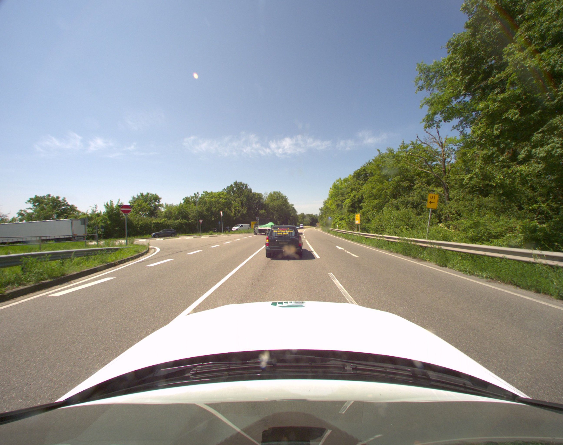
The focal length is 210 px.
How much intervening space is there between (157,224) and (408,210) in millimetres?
44138

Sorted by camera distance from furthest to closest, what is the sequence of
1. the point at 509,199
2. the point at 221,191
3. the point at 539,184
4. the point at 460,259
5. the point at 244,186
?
the point at 244,186 > the point at 221,191 > the point at 509,199 > the point at 539,184 > the point at 460,259

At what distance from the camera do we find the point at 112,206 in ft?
132

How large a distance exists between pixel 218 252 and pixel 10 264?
6.73 meters

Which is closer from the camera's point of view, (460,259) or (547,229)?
(460,259)

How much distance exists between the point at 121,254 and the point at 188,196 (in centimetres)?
4860

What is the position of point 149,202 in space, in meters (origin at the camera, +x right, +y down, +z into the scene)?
(-31.97, -4.25, 49.41)

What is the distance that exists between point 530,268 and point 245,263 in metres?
7.81

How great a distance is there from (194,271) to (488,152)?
10250mm

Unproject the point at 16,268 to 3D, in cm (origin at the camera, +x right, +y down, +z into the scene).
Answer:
(-793, 138, 620)

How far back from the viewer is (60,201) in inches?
1736

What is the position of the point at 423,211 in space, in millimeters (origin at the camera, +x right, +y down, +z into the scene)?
(9671, -645, 14767)

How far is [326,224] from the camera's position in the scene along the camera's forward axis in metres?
55.3

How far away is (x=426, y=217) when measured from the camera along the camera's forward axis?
13818 mm

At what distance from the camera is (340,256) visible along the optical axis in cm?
943

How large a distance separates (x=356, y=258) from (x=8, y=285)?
407 inches

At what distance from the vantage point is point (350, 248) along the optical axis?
12.8 meters

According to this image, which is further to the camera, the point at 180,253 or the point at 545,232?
the point at 180,253

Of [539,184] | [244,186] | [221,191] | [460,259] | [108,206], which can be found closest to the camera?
[460,259]

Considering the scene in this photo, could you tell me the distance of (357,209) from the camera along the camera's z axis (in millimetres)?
32700

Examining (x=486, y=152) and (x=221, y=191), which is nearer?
(x=486, y=152)

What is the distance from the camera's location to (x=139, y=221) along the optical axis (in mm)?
42018

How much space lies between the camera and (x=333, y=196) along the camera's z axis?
48.8 metres
